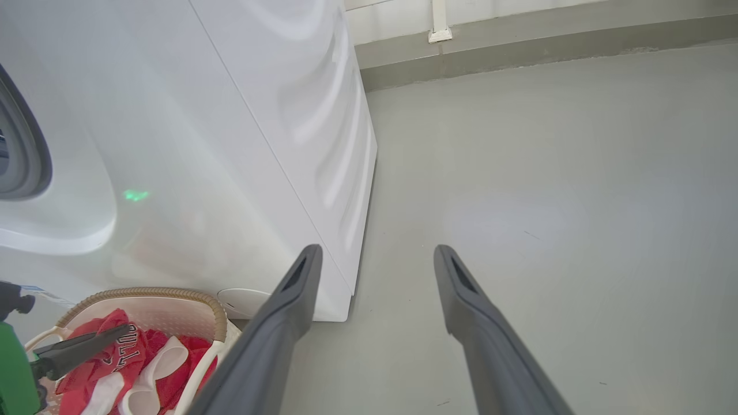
Work out how far the basket seen at column 190, row 297 is from the spot at pixel column 674, row 110. Tell me briefly. Close to 105.4 cm.
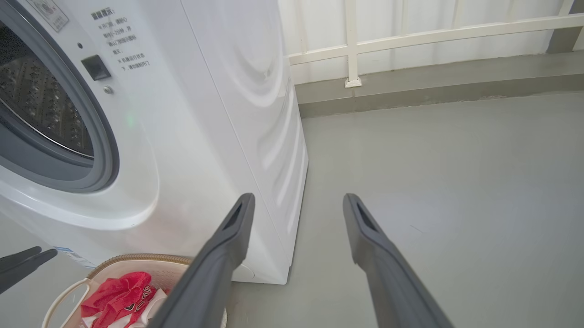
Work out how far the spot at pixel column 111, row 137 is from the low ledge seen at column 410, row 77. Tell me briefly. Close to 116.5 cm.
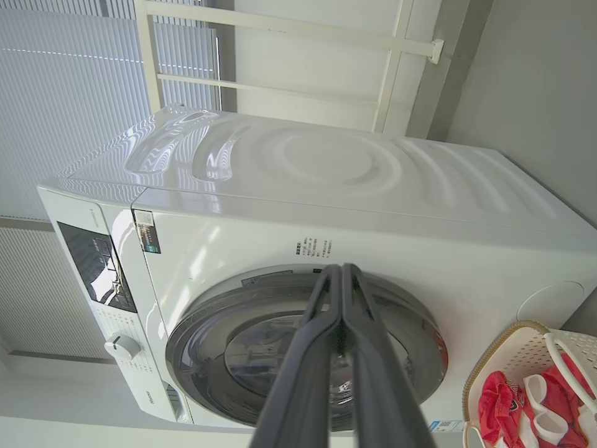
Work out how far the washing machine seen at column 333, row 174 is from the spot at pixel column 182, row 75. Tell me briefly. Close to 106.9 cm.
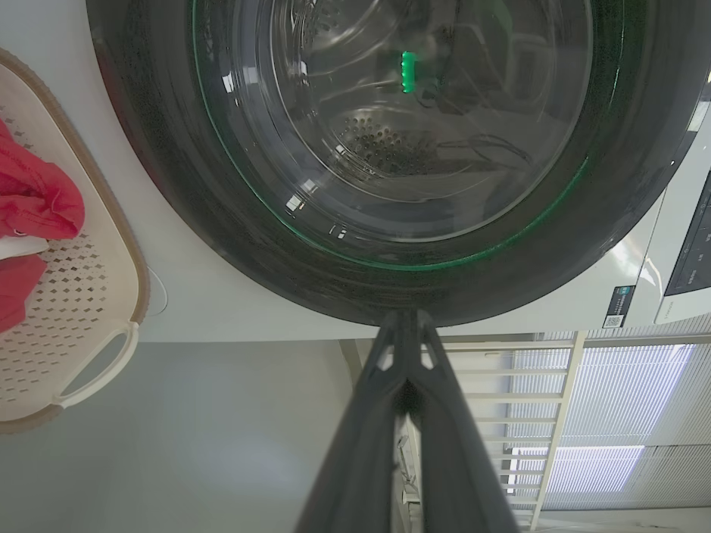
Work out how far the door seen at column 633, row 184 is from the spot at pixel column 67, row 448. Tell me briefly. Close to 73.9 cm.
